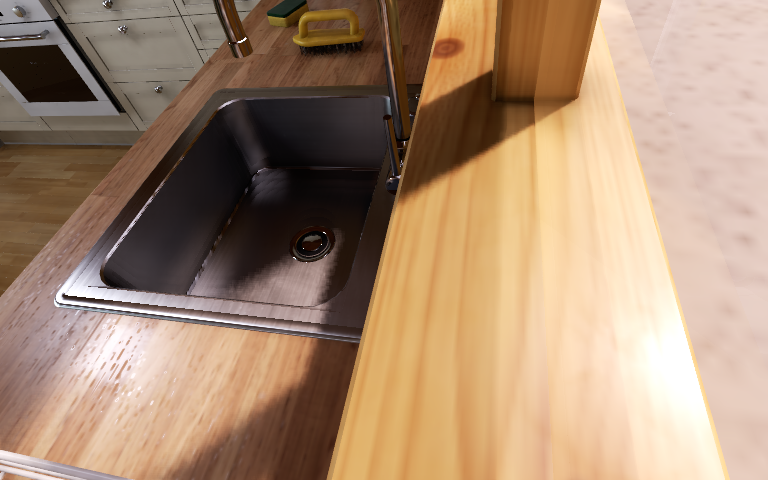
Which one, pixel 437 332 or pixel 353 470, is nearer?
pixel 353 470

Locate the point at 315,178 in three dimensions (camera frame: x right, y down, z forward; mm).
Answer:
(-152, -137, 935)

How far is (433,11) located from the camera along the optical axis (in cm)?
100.7

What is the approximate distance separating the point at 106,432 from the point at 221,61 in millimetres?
832

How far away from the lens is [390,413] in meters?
0.177

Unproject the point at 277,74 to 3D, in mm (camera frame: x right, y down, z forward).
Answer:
(-231, -358, 912)

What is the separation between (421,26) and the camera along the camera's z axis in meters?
0.965

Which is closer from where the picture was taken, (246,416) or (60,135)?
(246,416)

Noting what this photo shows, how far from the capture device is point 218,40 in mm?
1803

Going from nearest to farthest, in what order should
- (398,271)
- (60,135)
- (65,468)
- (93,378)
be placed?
1. (398,271)
2. (65,468)
3. (93,378)
4. (60,135)

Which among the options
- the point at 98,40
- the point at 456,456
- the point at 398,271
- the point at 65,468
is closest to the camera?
the point at 456,456

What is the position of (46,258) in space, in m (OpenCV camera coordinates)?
(-0.511, 0.028, 0.637)

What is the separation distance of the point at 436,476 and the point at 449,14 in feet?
1.327

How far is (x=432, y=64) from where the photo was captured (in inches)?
14.04

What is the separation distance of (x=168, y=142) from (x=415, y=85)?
0.481 meters

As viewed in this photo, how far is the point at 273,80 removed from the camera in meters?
0.897

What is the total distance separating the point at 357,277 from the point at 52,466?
0.328m

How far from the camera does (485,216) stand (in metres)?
0.240

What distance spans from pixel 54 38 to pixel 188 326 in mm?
2122

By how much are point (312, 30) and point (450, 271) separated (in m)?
0.897

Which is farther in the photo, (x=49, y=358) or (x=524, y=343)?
(x=49, y=358)

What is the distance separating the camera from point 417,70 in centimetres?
84.2

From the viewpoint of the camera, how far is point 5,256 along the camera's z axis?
203.1 centimetres
